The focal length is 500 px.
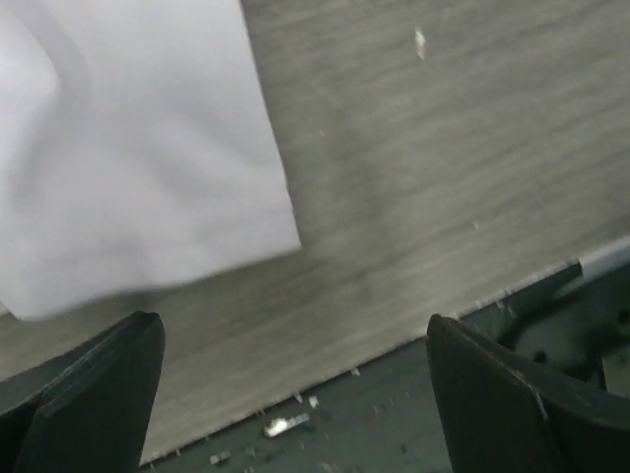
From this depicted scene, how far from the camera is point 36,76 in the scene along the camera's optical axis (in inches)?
5.32

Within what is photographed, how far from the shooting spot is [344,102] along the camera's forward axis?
0.530 ft

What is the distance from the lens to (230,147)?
15.5cm

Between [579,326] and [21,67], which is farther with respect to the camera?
[579,326]

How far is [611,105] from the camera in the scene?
18.8 centimetres

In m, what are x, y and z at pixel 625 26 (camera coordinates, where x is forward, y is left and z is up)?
(0.184, -0.111, 0.075)

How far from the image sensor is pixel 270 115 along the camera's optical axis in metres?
0.16

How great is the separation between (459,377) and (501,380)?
0.03 meters

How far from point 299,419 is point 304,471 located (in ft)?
0.07

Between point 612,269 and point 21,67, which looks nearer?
point 21,67

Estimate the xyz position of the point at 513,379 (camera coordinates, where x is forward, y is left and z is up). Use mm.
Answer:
(93, -37, -27)

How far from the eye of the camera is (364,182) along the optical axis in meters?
0.17

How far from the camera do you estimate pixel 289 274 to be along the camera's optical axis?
6.57 inches

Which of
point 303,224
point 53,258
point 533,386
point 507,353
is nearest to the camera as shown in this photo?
point 533,386

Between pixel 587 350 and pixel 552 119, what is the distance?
9.1cm

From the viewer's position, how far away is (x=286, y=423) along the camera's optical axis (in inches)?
6.95

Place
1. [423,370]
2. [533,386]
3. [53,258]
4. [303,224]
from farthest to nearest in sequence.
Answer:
[423,370]
[303,224]
[53,258]
[533,386]

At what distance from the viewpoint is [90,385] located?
0.10 meters

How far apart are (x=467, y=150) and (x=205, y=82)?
9.0 centimetres

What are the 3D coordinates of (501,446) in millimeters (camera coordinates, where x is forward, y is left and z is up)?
(95, -36, -41)

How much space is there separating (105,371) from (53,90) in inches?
3.10

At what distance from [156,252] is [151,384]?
0.128ft

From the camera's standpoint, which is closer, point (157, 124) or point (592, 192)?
point (157, 124)
